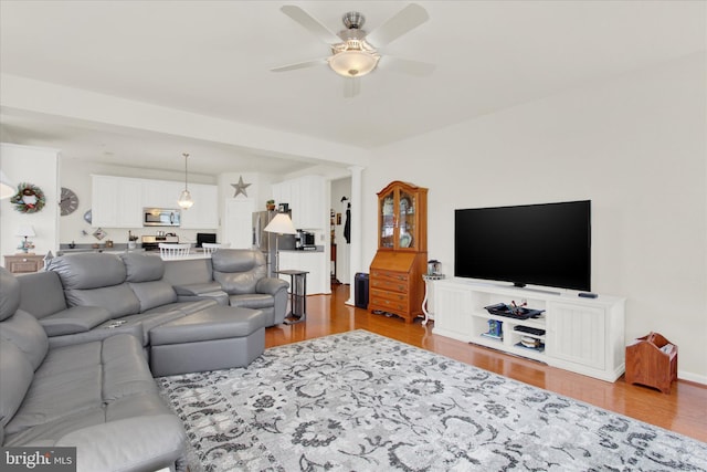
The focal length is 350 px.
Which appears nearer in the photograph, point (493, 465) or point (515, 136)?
point (493, 465)

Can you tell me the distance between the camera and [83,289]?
125 inches

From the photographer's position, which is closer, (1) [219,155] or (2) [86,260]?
(2) [86,260]

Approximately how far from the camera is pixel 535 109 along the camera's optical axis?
3.77 meters

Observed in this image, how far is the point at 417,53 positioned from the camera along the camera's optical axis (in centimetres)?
280

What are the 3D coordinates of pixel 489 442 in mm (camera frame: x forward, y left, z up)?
(1996, -778, -1179)

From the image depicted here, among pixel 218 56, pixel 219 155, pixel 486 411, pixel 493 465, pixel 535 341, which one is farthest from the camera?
pixel 219 155

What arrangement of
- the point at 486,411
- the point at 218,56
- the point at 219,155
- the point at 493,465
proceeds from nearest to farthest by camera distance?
the point at 493,465 → the point at 486,411 → the point at 218,56 → the point at 219,155

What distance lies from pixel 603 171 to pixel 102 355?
170 inches

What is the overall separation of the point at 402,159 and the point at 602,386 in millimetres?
3698

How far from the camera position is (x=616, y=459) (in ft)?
6.08

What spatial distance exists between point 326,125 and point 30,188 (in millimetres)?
4211

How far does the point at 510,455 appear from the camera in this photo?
188cm

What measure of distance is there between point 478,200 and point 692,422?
273 centimetres

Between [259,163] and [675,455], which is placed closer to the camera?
[675,455]

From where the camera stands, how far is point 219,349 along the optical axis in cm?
302

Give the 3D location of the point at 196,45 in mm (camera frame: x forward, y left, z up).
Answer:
(2715, 1222, 1474)

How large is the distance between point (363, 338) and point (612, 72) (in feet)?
11.5

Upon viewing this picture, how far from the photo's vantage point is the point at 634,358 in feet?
9.14

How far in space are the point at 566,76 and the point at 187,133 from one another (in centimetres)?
402

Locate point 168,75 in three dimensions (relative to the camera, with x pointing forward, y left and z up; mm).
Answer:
(3209, 1697, 1469)

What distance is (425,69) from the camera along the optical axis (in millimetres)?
2479

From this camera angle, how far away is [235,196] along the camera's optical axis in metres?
8.55
